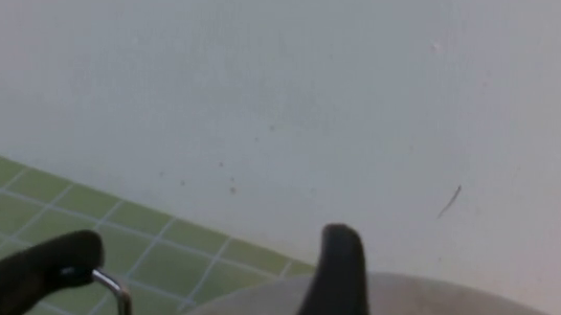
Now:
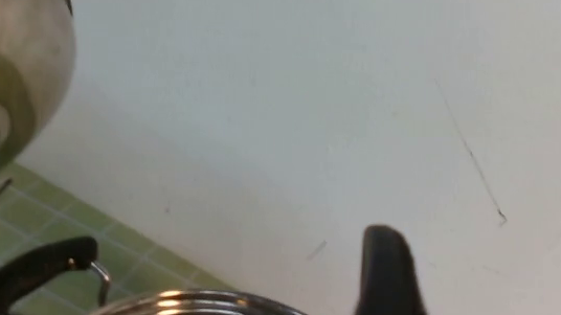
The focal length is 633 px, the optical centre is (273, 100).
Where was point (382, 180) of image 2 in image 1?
[533, 71]
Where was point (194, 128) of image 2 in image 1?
[241, 68]
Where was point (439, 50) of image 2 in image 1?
out of view
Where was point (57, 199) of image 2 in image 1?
[96, 204]
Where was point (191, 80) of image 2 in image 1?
[221, 0]
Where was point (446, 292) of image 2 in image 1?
out of view
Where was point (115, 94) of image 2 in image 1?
[132, 50]
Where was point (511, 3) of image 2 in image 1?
out of view
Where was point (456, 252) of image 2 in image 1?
out of view
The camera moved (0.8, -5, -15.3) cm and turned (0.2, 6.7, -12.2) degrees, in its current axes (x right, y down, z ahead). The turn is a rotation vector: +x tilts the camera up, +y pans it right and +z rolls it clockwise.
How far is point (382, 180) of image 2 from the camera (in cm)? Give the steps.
In image 1: (533, 71)
Lens distortion: small
With the camera's turn undone = (533, 71) rotated by (-0.2, -6.7, 12.2) degrees = (451, 120)
Parallax in x = 451 − 382 = 69 px
Pixels from centre = 451 − 273 = 178 px
Depth = (focal length × move right − pixels from centre × move ahead) / parallax = (633 × 0.8 − 178 × (-15.3)) / 69 = (506.4 − (-2723.4)) / 69 = 3229.8 / 69 = 46.8 cm
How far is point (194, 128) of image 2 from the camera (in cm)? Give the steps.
In image 1: (241, 68)
Lens distortion: small
With the camera's turn undone = (241, 68) rotated by (-0.2, -6.7, 12.2) degrees = (174, 56)
Parallax in y = 56 − 128 = -72 px
Pixels from centre = 56 − 100 = -44 px
Depth = (focal length × move down − pixels from centre × move ahead) / parallax = (633 × (-5) − (-44) × (-15.3)) / (-72) = (-3165 − 673.2) / (-72) = -3838.2 / (-72) = 53.3 cm
